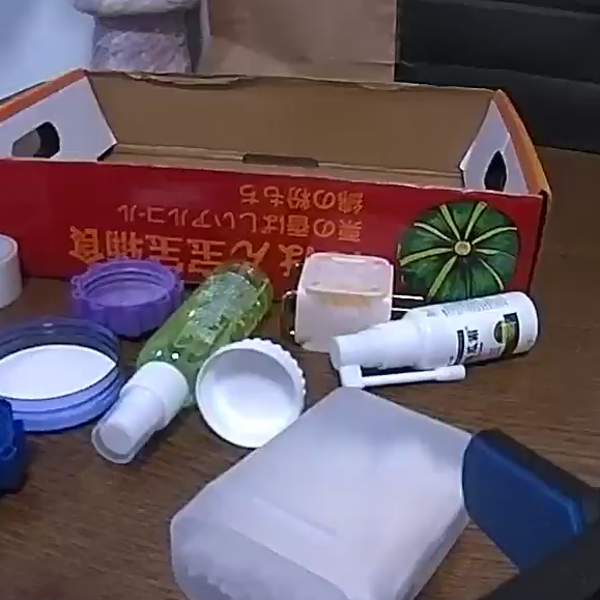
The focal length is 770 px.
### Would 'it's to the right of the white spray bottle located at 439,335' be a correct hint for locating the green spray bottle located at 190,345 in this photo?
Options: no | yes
no

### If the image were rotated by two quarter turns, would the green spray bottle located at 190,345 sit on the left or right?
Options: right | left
right

